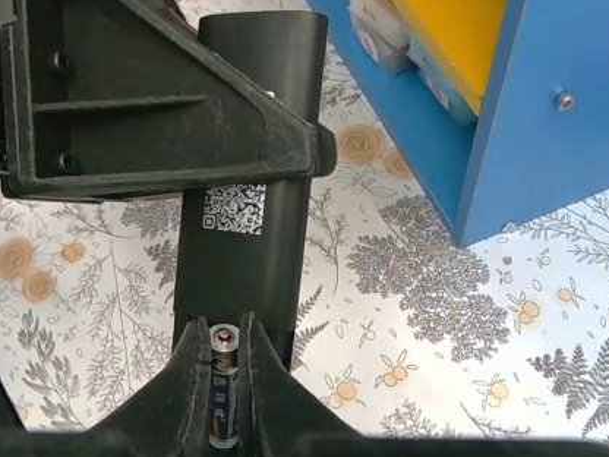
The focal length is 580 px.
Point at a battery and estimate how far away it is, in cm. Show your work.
Pixel: (224, 336)
Edges: (223, 324), (223, 447)
Apparent span = 447 - 324 = 123 px
Real span: about 3.1 cm
Depth = focal length * real span / apparent span = 580 * 3.1 / 123 = 14.6 cm
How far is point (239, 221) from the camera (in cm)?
16.2
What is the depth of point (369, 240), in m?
0.42
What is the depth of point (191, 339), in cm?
12.8
